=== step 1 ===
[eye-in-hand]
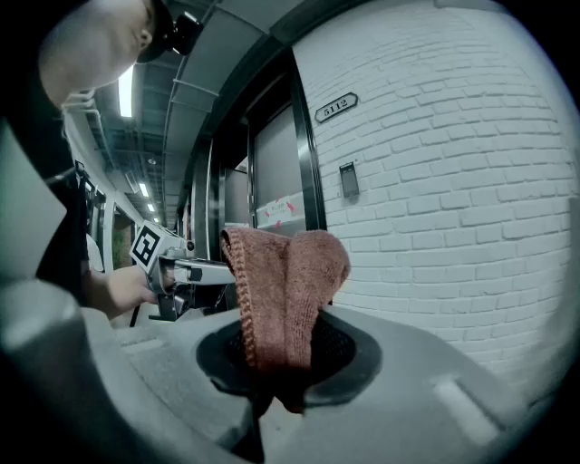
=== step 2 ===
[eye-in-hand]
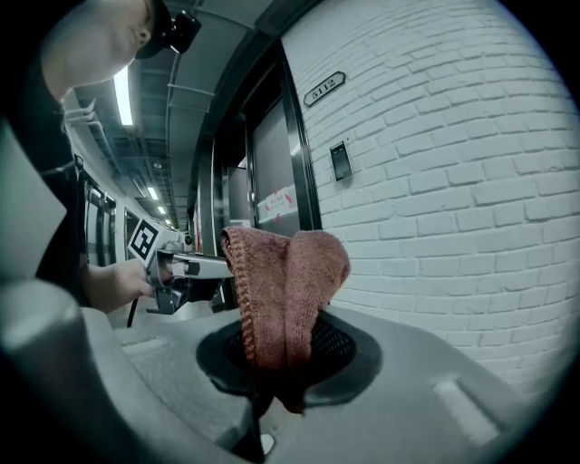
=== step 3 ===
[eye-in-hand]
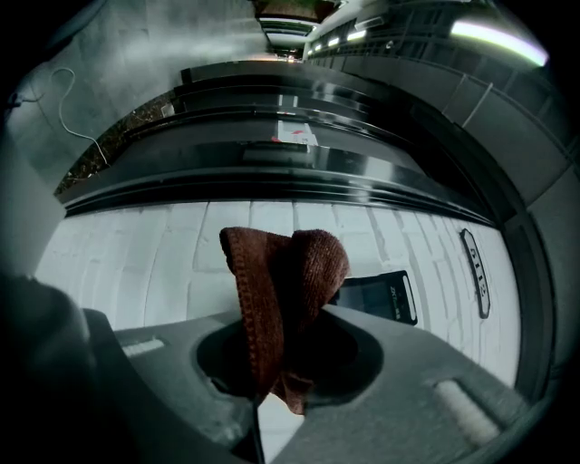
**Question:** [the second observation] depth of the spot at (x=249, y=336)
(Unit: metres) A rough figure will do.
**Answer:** 0.06

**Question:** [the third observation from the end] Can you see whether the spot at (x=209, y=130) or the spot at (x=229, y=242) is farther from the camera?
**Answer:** spot at (x=209, y=130)

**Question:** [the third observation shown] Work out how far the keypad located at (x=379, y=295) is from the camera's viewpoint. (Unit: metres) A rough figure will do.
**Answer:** 0.12

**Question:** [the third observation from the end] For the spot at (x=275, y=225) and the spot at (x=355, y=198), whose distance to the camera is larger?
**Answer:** spot at (x=275, y=225)

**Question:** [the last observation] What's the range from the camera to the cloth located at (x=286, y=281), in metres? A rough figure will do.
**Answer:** 0.08

